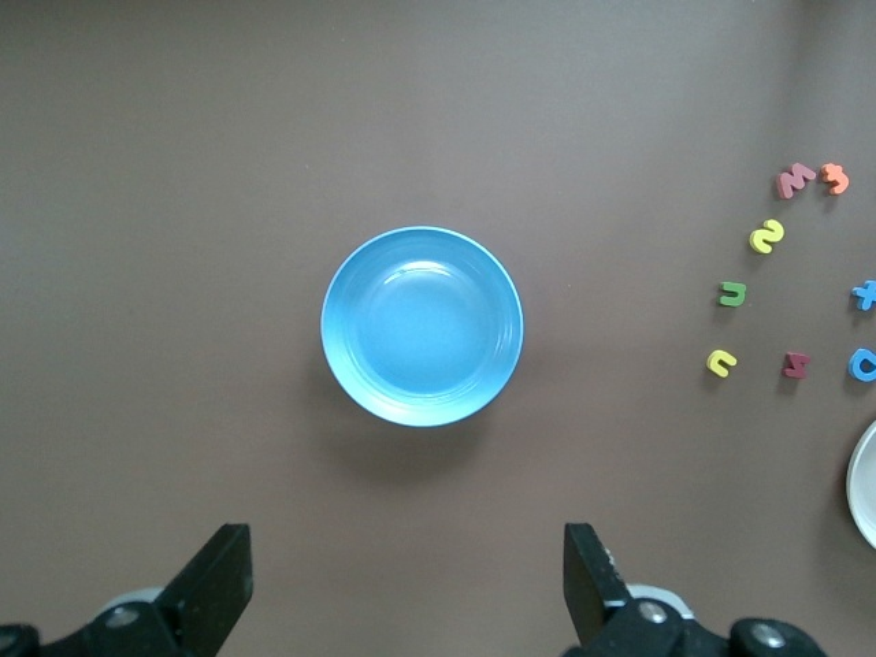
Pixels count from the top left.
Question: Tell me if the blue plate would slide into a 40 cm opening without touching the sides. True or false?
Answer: True

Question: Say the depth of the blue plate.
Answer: About 53.8 cm

